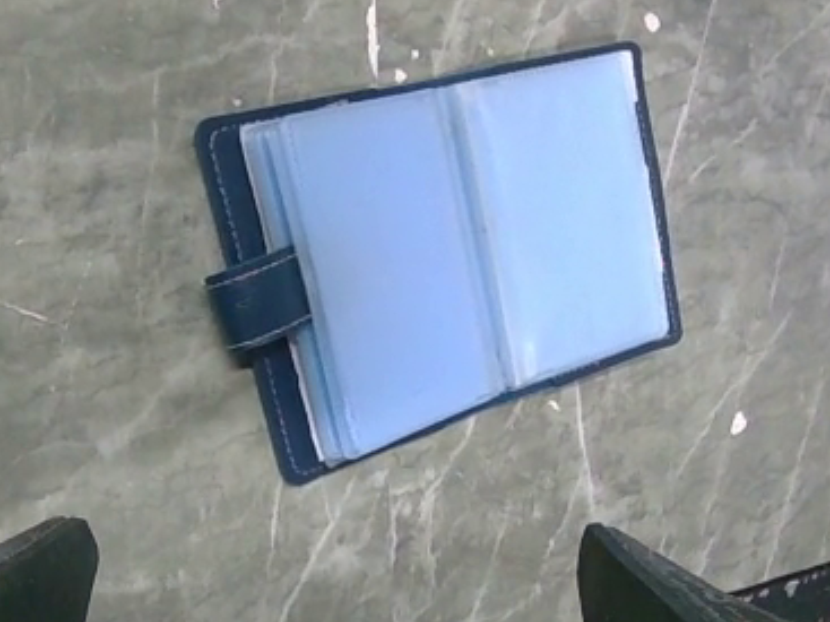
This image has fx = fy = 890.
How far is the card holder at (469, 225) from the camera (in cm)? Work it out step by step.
True span ≈ 9.7 cm
Opposite edges: (408, 88), (467, 413)
Span in pixels = √((467 - 408)² + (413 - 88)²) = 330 px
Depth = focal length × true span / span in pixels = 890 × 9.7 / 330 = 26.2 cm
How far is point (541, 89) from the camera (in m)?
0.275
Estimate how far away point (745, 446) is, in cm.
36.9
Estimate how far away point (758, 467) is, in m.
0.375
